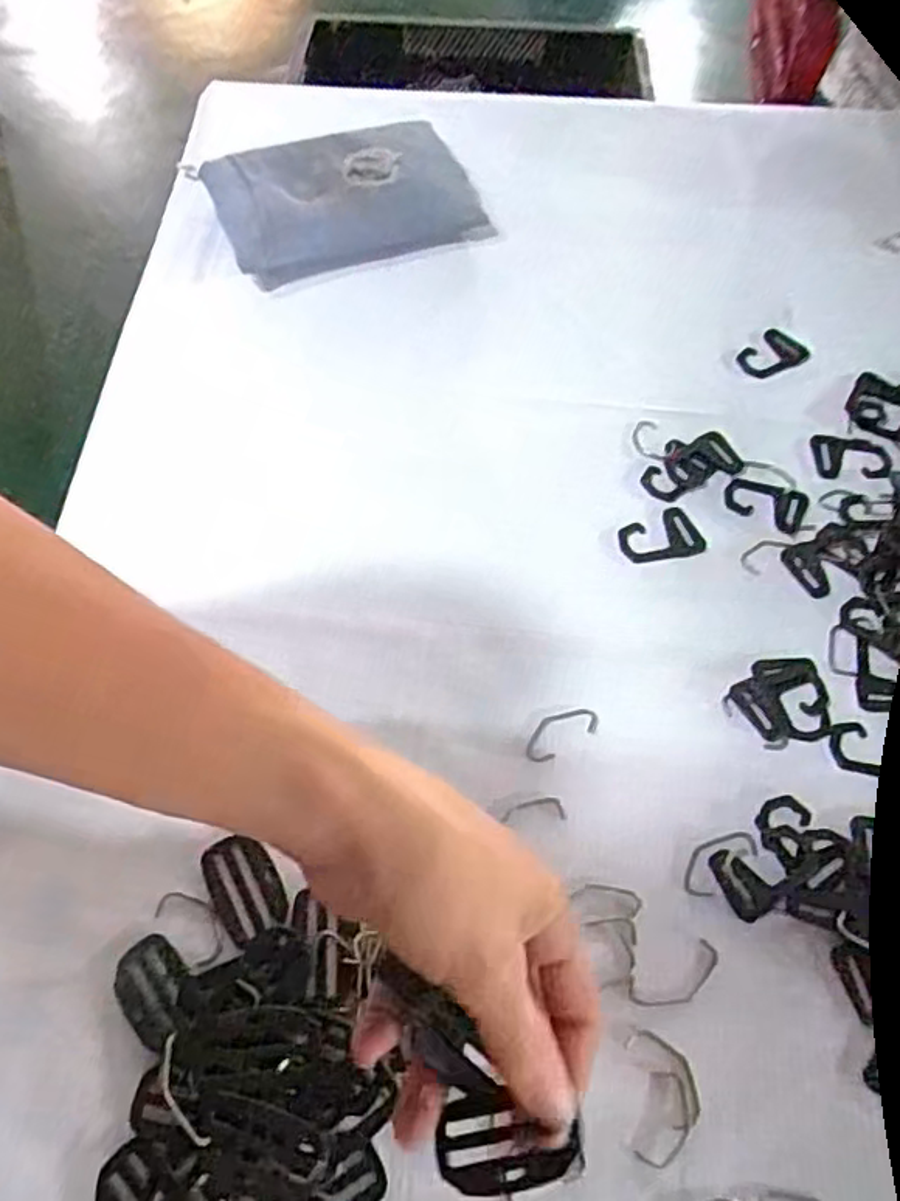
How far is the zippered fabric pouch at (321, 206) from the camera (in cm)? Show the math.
Edges: (221, 228), (465, 169)
True span ≈ 16.5 cm
Apparent span = √((465 − 221)² + (228 − 169)²) = 251 px
Focal length ≈ 880 px
Distance = focal length × true span / apparent span = 880 × 16.5 / 251 = 57.8 cm
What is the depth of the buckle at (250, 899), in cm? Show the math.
Edges: (220, 840), (266, 932)
True span ≈ 4.3 cm
Apparent span = √((266 − 220)² + (932 − 840)²) = 103 px
Distance = focal length × true span / apparent span = 880 × 4.3 / 103 = 36.7 cm
